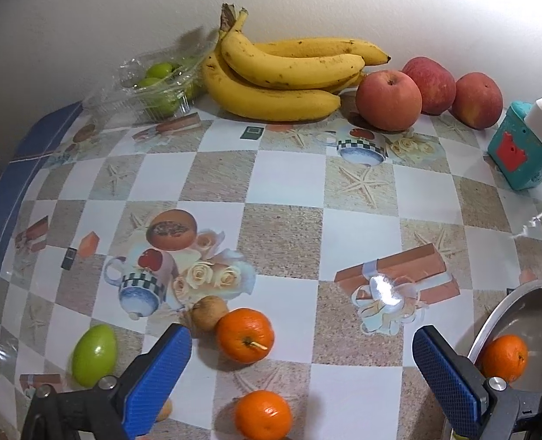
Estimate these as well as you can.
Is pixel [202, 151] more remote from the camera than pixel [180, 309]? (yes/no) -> yes
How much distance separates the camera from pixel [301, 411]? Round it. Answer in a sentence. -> The distance from the camera to pixel [301, 411] comes out to 0.15 meters.
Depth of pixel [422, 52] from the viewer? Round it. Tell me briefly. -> Looking through the camera, pixel [422, 52] is about 0.29 meters away.
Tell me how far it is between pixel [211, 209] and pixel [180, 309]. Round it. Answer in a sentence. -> Measured point to point, pixel [211, 209] and pixel [180, 309] are 0.09 meters apart.
